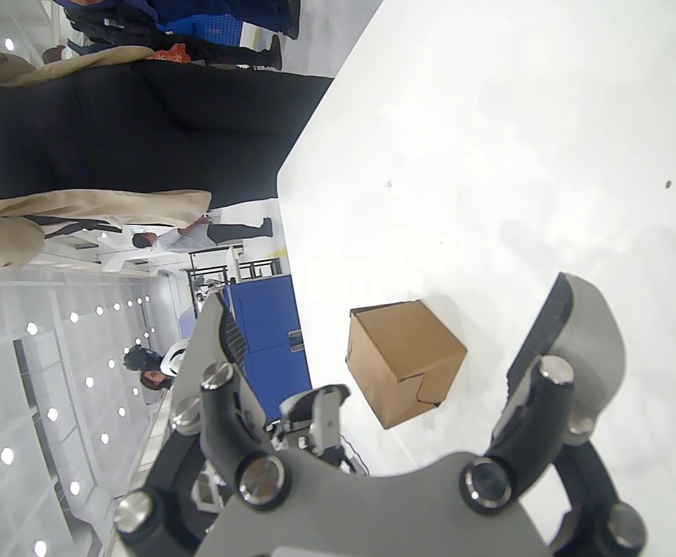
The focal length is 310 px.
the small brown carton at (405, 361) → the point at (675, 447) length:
6.8in.
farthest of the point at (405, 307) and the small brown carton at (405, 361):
The point at (405, 307).
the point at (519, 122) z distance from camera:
7.4in.
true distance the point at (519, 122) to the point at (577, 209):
2.8in.
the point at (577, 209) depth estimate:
6.5in.
